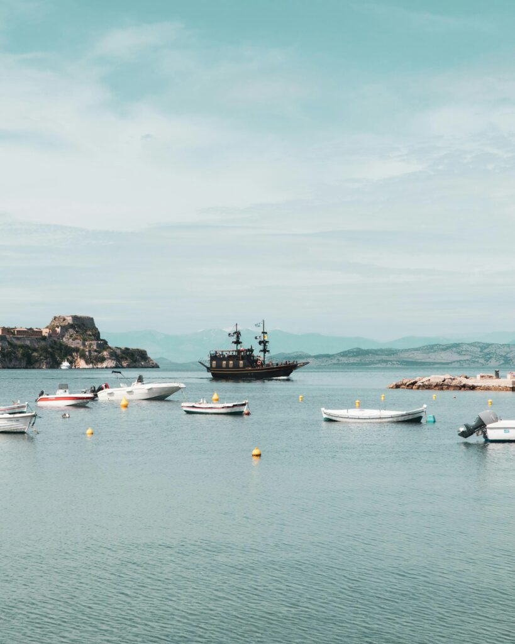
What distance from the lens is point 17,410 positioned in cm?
6775

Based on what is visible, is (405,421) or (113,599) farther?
(405,421)

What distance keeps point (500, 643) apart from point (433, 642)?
1744 millimetres

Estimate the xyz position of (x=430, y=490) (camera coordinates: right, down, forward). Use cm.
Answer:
(953, 931, 3838)

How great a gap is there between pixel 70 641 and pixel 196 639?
3.37m

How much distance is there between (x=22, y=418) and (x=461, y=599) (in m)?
51.0

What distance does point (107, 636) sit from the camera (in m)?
18.8

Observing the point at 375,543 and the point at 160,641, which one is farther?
the point at 375,543

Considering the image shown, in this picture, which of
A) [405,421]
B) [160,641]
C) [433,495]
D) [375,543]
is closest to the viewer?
[160,641]

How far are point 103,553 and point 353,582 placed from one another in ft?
31.5

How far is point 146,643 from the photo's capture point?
18.4 meters

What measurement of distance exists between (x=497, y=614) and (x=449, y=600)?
1.58m

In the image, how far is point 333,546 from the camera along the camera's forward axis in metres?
27.0

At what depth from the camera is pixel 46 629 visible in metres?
19.2

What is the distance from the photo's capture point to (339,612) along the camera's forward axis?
20.4 m

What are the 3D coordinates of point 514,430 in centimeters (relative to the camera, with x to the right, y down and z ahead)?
(2171, 918, 5891)

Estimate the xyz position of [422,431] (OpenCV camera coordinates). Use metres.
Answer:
(16.53, 10.97, 69.56)

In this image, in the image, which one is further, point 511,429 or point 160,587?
point 511,429

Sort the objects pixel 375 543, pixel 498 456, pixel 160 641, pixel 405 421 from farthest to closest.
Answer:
pixel 405 421
pixel 498 456
pixel 375 543
pixel 160 641

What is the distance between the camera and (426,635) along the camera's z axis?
18844 mm

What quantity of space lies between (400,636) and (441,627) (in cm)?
141

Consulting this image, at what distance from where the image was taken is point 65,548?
2691 cm

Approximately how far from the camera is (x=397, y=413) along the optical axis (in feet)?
244
